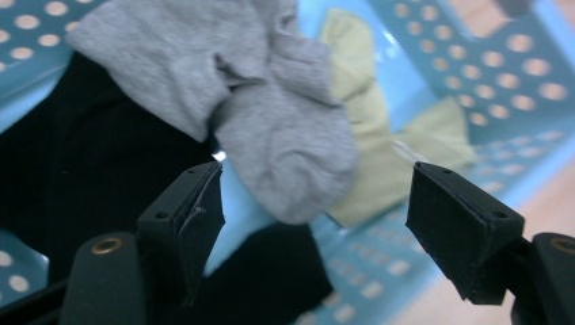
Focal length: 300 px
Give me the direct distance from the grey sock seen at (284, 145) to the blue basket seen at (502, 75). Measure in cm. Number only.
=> 13.2
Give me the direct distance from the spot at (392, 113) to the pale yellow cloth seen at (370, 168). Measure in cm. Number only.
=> 5.0
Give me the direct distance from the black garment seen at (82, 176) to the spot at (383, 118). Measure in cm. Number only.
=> 18.8
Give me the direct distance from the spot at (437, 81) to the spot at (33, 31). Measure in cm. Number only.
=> 24.5
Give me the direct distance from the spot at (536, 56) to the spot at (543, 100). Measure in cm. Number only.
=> 2.5
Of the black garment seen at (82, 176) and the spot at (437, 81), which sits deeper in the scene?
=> spot at (437, 81)
